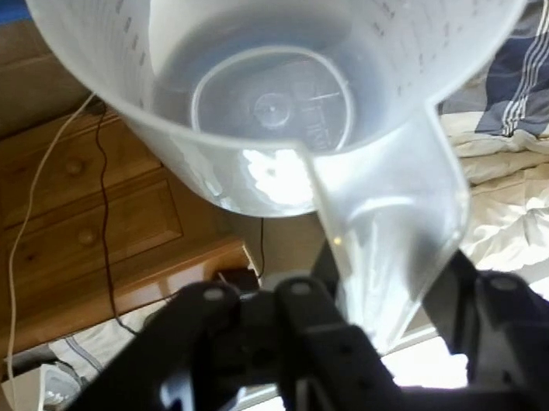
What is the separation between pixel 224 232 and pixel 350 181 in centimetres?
120.7

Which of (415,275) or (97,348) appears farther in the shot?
(97,348)

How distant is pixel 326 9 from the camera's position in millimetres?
236

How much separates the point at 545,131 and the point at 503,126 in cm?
13.9

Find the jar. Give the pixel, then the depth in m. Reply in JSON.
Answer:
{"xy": [277, 5], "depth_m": 0.238}

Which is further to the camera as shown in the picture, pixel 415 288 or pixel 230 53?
pixel 230 53

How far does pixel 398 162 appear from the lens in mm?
145

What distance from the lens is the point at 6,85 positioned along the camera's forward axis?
153.0 cm

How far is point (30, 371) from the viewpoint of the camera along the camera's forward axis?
51.49 inches

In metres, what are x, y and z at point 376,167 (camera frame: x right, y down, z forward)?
(0.026, -0.010, 0.146)

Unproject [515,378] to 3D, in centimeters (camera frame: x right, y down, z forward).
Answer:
(4.3, 3.1, 10.1)

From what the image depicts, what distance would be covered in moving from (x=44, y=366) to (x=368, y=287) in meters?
1.34

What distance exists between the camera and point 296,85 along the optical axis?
0.813 ft

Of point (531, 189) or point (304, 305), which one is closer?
point (304, 305)

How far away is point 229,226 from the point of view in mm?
1351

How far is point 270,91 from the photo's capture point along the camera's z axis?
24.8 cm

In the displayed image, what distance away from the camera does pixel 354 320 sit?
13.7 cm

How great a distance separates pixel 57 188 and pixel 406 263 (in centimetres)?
147.1
